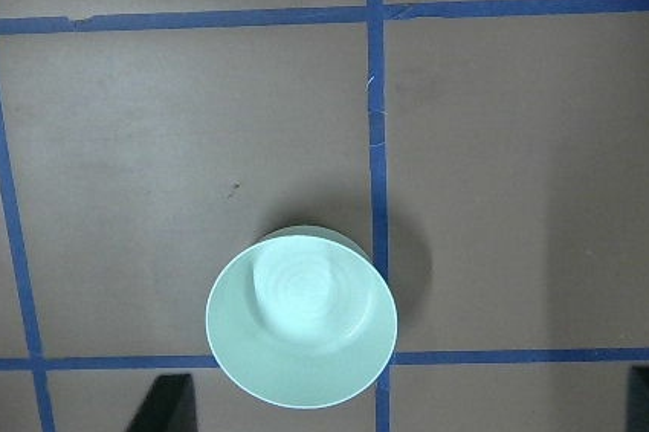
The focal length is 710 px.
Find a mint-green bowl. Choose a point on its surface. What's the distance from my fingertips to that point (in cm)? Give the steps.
Where the fingertips would meet: pixel (407, 387), depth ≈ 16.0 cm
Mint-green bowl: pixel (301, 321), depth ≈ 48.0 cm
Ahead = object depth - fingertip depth = 48.0 - 16.0 = 32.0 cm
Right of the fingertips ≈ -4.7 cm
Down from the fingertips ≈ 7.0 cm
Straight-line distance = √(ahead² + right² + down²) = √(32.0² + (-4.7)² + 7.0²) = 33.1 cm
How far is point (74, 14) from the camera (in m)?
0.44
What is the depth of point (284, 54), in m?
0.44
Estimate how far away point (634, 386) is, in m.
0.14
